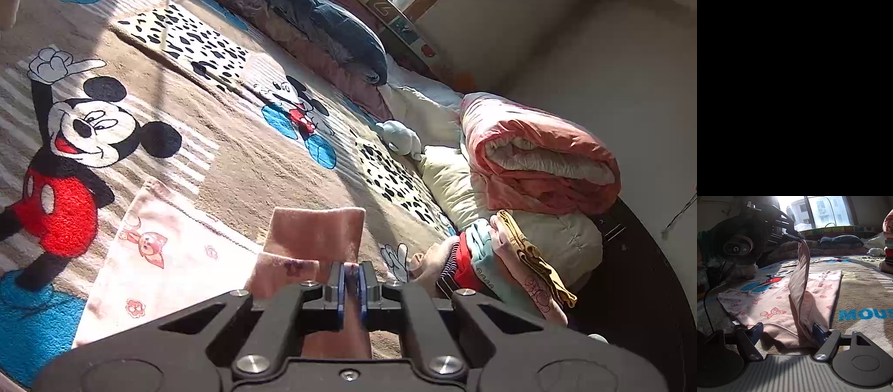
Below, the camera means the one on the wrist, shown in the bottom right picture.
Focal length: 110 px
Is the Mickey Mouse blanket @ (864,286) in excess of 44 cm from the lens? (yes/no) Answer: No.
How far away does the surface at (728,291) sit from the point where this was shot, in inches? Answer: Approx. 17.5 in.
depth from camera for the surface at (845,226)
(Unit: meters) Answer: Approx. 1.362 m.
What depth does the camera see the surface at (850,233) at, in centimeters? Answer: Approx. 137.4 cm.
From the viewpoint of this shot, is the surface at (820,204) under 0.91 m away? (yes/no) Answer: No.
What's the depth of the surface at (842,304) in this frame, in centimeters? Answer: Approx. 21.2 cm.
